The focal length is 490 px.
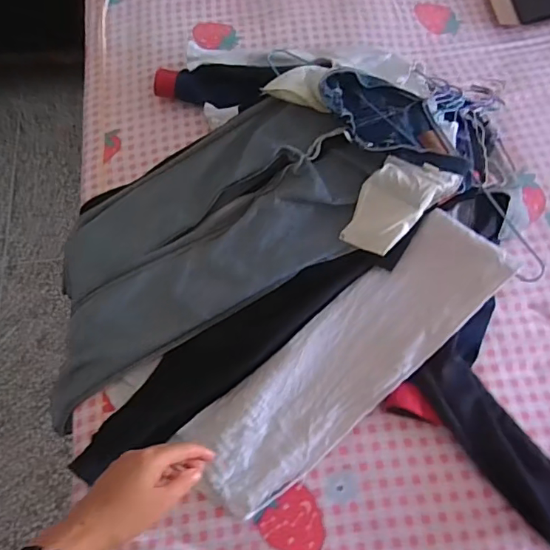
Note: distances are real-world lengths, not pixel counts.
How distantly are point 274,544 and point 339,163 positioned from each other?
695 millimetres

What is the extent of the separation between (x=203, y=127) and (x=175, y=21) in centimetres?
39.4

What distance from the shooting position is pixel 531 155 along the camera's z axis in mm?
1144

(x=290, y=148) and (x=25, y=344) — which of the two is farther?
(x=25, y=344)

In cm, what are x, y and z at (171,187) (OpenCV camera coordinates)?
(-22.0, -18.5, 103.9)

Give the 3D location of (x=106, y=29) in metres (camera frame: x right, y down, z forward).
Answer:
(-0.474, -0.690, 1.378)

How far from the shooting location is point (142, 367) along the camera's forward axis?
3.084 feet

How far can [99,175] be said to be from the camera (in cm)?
115.9

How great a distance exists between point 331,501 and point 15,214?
4.681 ft

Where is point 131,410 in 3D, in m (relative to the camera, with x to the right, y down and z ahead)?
(-0.255, 0.241, 0.874)

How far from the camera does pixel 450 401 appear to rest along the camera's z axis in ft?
2.782

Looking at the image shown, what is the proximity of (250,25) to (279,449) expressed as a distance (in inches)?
43.90

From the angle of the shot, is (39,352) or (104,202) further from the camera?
(39,352)

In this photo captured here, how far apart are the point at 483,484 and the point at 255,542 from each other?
0.390 metres

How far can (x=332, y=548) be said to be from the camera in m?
0.789

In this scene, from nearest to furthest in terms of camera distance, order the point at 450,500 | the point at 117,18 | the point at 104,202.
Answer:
the point at 450,500
the point at 104,202
the point at 117,18

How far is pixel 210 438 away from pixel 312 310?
29.1cm

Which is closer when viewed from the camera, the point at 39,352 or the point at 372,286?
the point at 372,286

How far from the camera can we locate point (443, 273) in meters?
0.909

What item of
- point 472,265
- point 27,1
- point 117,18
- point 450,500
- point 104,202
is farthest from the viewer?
point 27,1

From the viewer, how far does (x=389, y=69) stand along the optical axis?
46.69 inches

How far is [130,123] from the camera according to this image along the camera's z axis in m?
1.232

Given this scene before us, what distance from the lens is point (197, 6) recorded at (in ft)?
4.568
